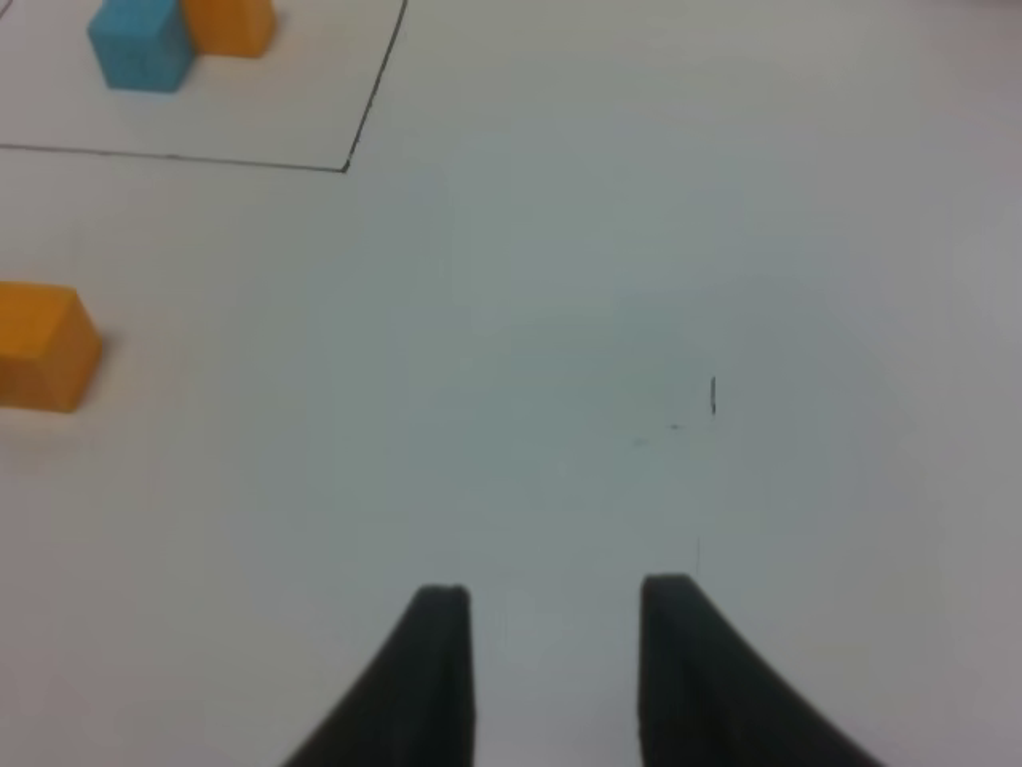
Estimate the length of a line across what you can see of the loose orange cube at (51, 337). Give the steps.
Real size ≈ 5.5 cm
Opposite edges: (51, 285), (51, 411)
Size in pixels = 411 - 285 = 126 px
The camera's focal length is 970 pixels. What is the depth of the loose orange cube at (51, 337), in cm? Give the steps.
Depth = focal length * real size / size in pixels = 970 * 5.5 / 126 = 42.3 cm
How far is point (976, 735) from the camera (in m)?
0.351
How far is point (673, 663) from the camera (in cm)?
9.7
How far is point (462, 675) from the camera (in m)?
0.102
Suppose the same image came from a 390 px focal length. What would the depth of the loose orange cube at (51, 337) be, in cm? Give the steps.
Depth = focal length * real size / size in pixels = 390 * 5.5 / 126 = 17.0 cm
